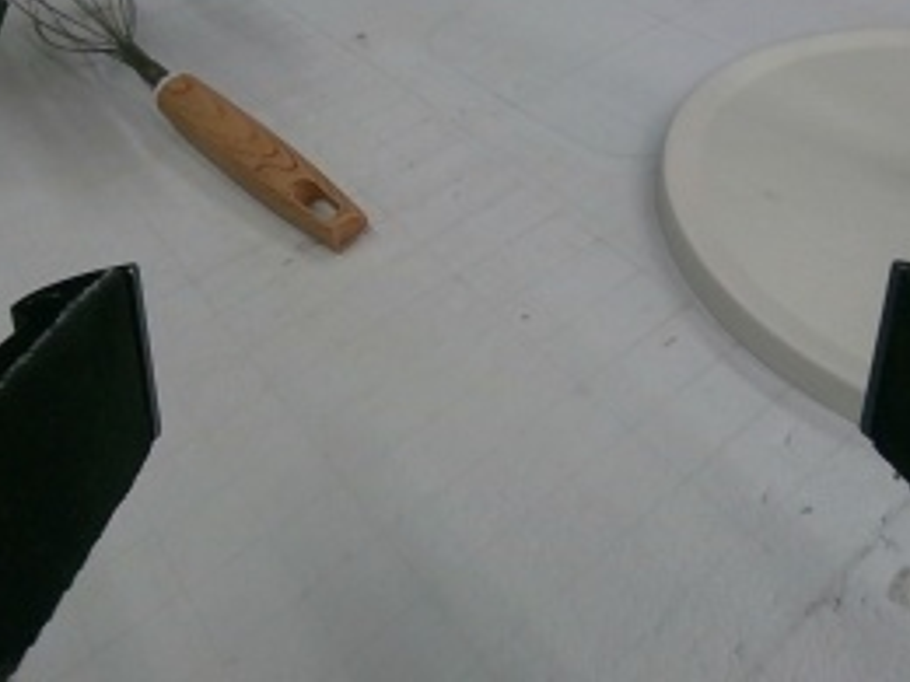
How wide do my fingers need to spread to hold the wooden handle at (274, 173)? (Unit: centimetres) 2.1 cm
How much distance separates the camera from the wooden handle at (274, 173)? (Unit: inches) 11.0 in
